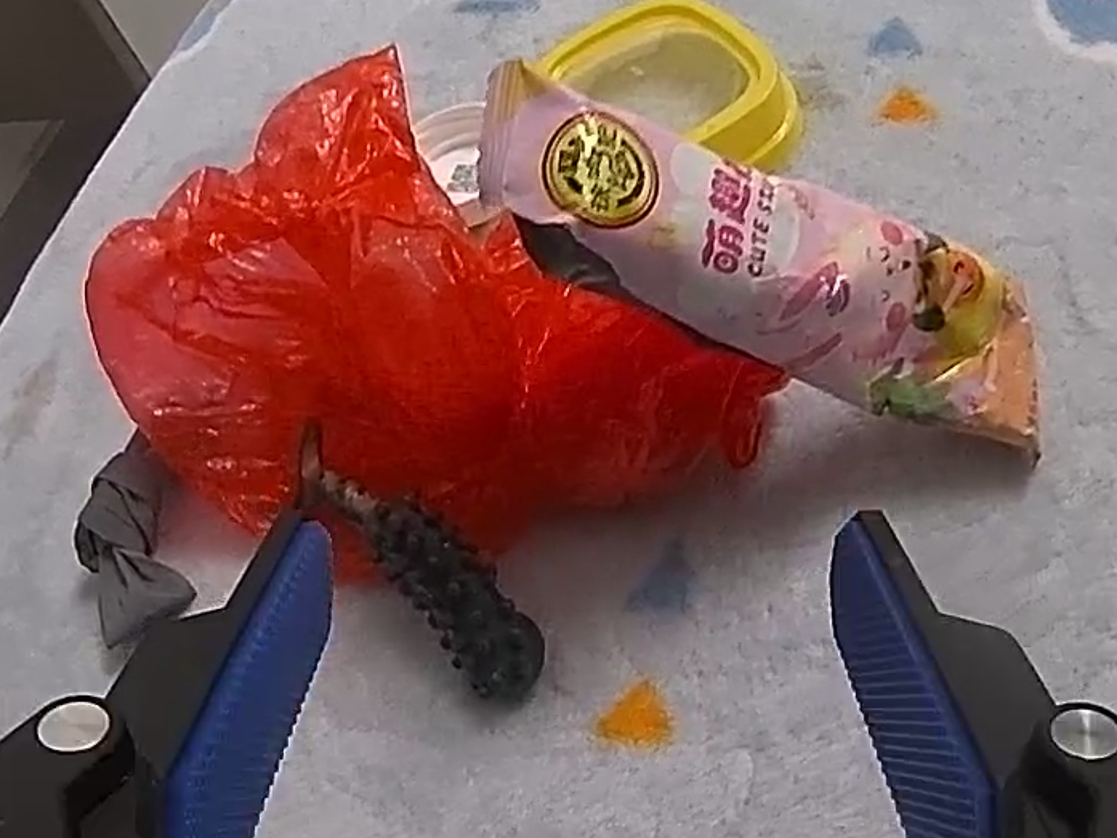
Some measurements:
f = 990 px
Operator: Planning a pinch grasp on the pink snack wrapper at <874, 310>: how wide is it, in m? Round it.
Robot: It's about 0.03 meters across.
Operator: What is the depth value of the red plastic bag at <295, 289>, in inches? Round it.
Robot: Approximately 8 inches.
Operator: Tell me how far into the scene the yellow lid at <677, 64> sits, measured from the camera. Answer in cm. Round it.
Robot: Looks like 27 centimeters.
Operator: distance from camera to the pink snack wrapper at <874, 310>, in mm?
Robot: Looks like 176 millimeters.
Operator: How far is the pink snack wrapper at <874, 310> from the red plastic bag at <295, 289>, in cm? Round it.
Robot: That's roughly 12 centimeters.
